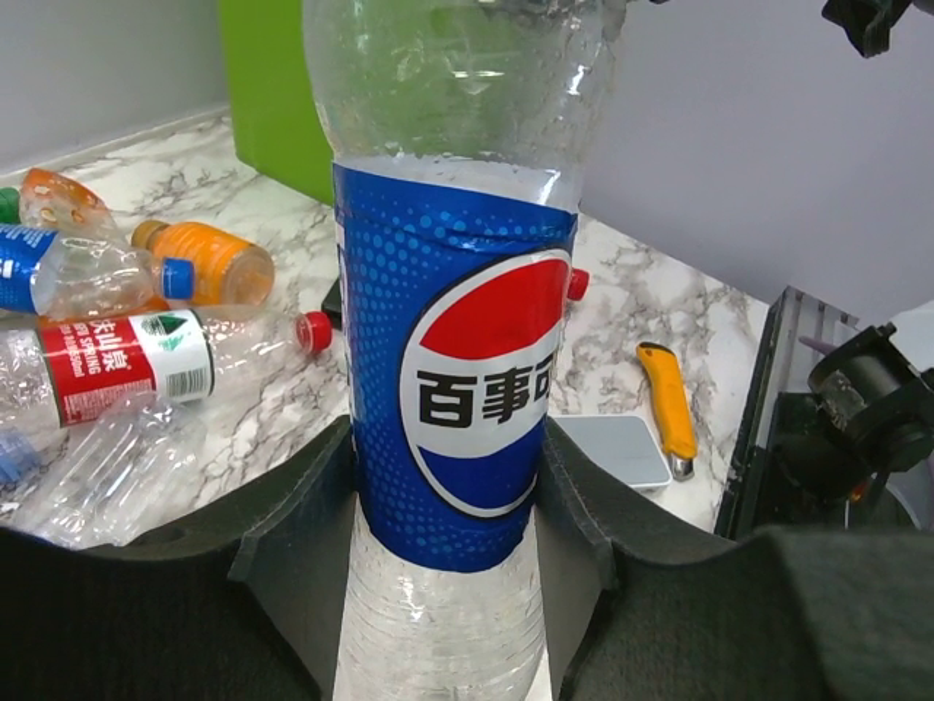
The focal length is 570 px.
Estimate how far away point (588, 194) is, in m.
0.777
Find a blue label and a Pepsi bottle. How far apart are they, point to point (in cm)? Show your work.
Blue label: at (456, 276), depth ≈ 9.7 cm
Pepsi bottle: at (458, 105), depth ≈ 9.0 cm
Difference in the image plane ≈ 2.6 cm
Depth difference = 9.7 - 9.0 = 0.7 cm
Straight-line distance = √(difference in the image plane² + depth difference²) = √(2.6² + 0.7²) = 2.7 cm
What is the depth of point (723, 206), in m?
0.706
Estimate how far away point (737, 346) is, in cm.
62.6
